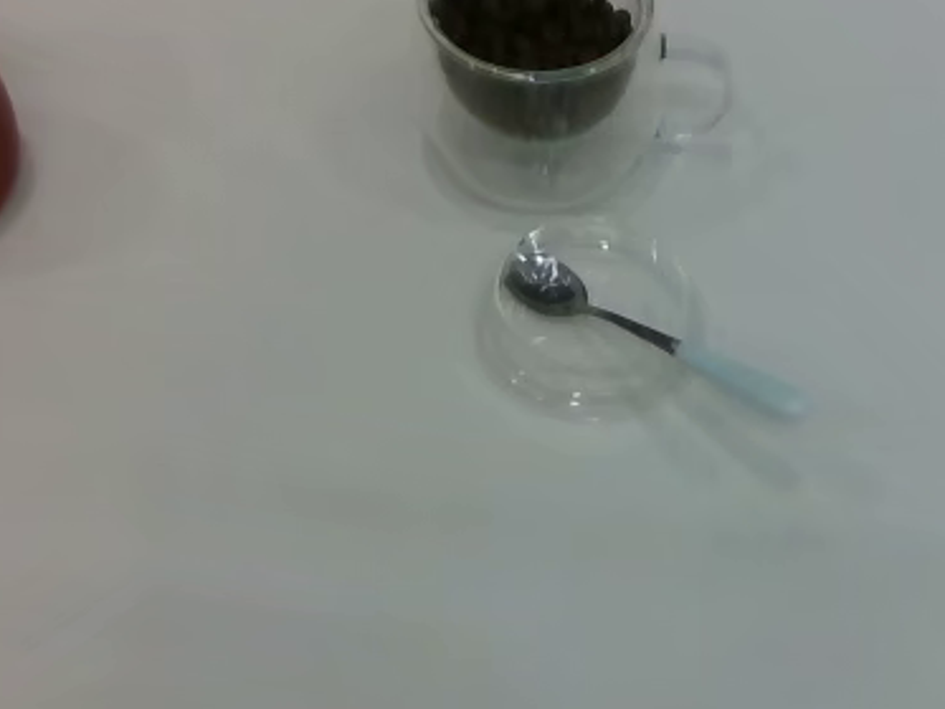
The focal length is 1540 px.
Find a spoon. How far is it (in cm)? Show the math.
Position in the image: (540, 279)
Edges: (508, 263), (794, 420)
Apparent size = sqrt((794 - 508)^2 + (420 - 263)^2) = 326 px
Physical size: about 12.7 cm
Distance from the camera = focal length * physical size / apparent size = 1540 * 12.7 / 326 = 60.0 cm
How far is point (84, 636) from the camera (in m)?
0.51
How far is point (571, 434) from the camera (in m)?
0.56
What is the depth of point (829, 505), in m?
0.55
